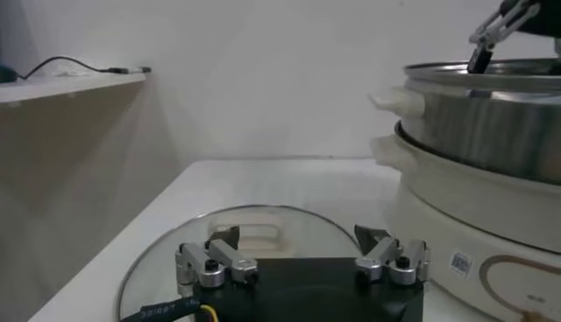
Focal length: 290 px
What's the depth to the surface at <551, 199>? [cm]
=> 20.6
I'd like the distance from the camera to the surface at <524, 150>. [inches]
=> 8.2
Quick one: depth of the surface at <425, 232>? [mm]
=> 300
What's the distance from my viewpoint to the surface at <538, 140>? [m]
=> 0.203
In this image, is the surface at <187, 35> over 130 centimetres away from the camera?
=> No.
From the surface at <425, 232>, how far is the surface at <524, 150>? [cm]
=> 12.4
